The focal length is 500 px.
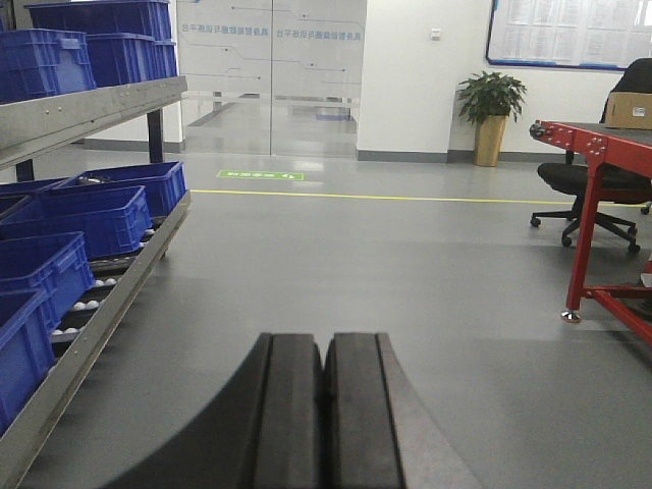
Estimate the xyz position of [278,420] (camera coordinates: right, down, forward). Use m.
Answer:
(-0.006, 0.033, 0.084)

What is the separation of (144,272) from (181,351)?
32.2 centimetres

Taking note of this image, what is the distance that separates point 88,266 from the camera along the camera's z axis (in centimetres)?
144.3

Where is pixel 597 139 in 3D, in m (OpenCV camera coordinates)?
(1.106, -0.328, 1.974)

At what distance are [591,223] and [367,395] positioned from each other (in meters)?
2.20

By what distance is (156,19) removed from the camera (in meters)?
1.94

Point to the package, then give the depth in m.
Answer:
(628,109), 2.180 m

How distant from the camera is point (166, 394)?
1.52 metres

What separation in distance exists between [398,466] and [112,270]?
1656 mm

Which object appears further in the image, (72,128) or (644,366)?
(644,366)

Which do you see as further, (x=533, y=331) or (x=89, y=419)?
(x=533, y=331)

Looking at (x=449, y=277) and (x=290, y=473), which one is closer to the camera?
(x=290, y=473)

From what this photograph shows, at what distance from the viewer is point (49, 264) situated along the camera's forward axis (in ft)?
4.06

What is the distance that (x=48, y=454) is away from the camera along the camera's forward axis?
127.5 cm

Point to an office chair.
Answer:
[566, 178]

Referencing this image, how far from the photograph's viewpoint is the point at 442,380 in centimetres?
166.8

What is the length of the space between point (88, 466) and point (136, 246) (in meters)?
0.71

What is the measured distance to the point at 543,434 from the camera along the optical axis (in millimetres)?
1443

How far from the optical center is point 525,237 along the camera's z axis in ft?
10.02
